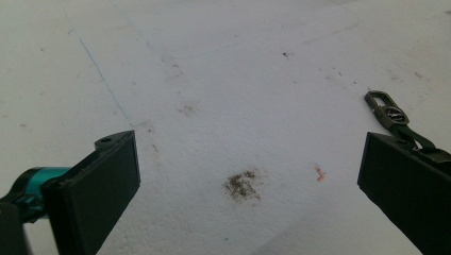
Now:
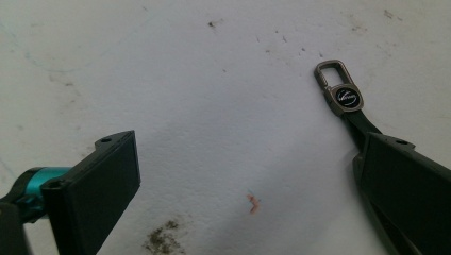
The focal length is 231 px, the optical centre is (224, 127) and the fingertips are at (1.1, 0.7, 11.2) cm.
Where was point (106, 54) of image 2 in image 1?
[206, 54]
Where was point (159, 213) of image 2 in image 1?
[238, 163]
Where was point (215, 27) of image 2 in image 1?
[287, 56]
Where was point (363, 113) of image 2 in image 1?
[409, 127]
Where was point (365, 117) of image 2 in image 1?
[411, 130]
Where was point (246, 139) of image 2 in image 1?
[312, 128]
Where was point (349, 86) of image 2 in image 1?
[395, 108]
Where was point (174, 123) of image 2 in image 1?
[255, 106]
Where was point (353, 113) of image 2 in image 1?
[400, 125]
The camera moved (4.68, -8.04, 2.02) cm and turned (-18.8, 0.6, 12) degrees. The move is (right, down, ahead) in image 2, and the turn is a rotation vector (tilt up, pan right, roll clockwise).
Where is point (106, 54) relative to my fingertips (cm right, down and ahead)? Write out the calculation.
Match in image 1: (206, 54)
Lens distortion: small
Corrected for the turn = (206, 54) rotated by (18.8, -0.6, -12) degrees = (174, -35)
Disparity in y = -35 − 54 = -89 px
Pixels from centre = -35 − 127 = -162 px
Depth = (focal length × move down − pixels from centre × move ahead) ÷ disparity = (231 × (-8.04) − (-162) × 2.02) ÷ (-89) = (-1857.24 − (-327.24)) ÷ (-89) = -1530 ÷ (-89) = 17.2 cm
Right of the camera = (x − centre x) × depth ÷ focal length = (106 − 224) × 17.2 ÷ 231 = -8.8 cm
Down from the camera = (y − centre y) × depth ÷ focal length = (54 − 127) × 17.2 ÷ 231 = -5.4 cm
From the fingertips = (right, down, depth) − fingertips = (-8.8, -5.4, 17.2) − (1.1, 0.7, 11.2) = (-9.9, -6.1, 6.0) cm
Between the fingers? no
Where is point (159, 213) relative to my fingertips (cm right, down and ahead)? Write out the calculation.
Match in image 1: (238, 163)
Lens distortion: small
Corrected for the turn = (238, 163) rotated by (18.8, -0.6, -12) degrees = (235, 84)
Disparity in y = 84 − 213 = -129 px
Pixels from centre = 84 − 127 = -43 px
Depth = (focal length × move down − pixels from centre × move ahead) ÷ disparity = (231 × (-8.04) − (-43) × 2.02) ÷ (-129) = (-1857.24 − (-86.86)) ÷ (-129) = -1770.38 ÷ (-129) = 13.7 cm
Right of the camera = (x − centre x) × depth ÷ focal length = (159 − 224) × 13.7 ÷ 231 = -3.9 cm
Down from the camera = (y − centre y) × depth ÷ focal length = (213 − 127) × 13.7 ÷ 231 = 5.1 cm
From the fingertips = (right, down, depth) − fingertips = (-3.9, 5.1, 13.7) − (1.1, 0.7, 11.2) = (-5.0, 4.4, 2.5) cm
Between the fingers? no
